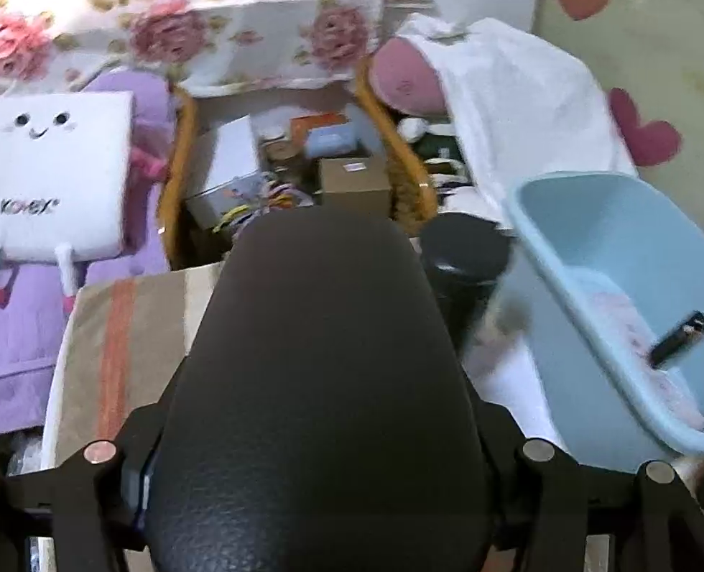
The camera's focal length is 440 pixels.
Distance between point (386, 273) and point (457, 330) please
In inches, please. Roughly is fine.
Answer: About 8 in apart.
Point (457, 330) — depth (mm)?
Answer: It's 311 mm away.
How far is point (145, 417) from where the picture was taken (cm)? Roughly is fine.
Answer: Roughly 9 cm from the viewpoint.
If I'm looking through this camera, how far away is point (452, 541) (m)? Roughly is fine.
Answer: Around 0.06 m.
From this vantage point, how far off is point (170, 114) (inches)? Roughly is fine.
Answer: The camera is 31 in from point (170, 114).
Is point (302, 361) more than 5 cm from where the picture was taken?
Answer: yes
